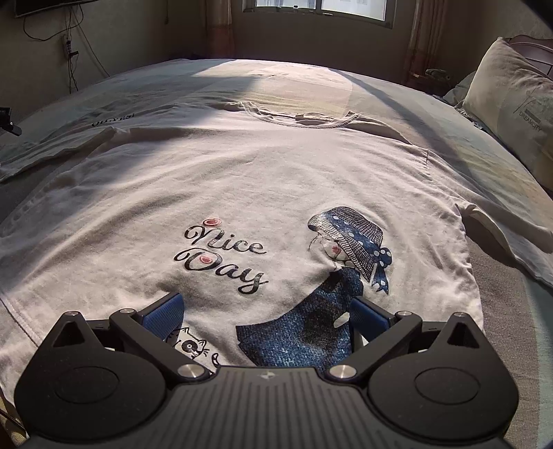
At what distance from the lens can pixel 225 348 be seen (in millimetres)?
131

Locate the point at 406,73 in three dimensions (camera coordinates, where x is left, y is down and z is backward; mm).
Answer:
(-1222, -1435, -1676)

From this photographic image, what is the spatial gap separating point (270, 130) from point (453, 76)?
70.72 inches

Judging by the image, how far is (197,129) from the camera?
33.7 cm

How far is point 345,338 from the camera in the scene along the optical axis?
0.450 feet

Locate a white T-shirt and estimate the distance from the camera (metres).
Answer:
(263, 180), 0.254 metres

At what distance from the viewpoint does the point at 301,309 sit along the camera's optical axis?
15.1 cm

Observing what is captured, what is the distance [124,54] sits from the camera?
4.977 ft

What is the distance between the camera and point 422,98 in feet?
2.724

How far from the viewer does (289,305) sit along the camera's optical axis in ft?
0.503

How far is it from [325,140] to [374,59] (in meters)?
2.232

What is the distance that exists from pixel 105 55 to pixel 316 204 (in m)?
2.219

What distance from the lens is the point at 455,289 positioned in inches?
6.29

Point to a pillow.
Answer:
[512,107]

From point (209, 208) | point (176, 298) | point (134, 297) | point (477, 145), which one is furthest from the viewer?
point (477, 145)

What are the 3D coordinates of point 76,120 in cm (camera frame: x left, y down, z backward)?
(44.6, -27.3, -43.3)

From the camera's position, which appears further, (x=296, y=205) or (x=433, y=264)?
(x=296, y=205)

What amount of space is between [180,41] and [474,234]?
288.5 cm

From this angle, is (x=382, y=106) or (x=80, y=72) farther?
(x=80, y=72)
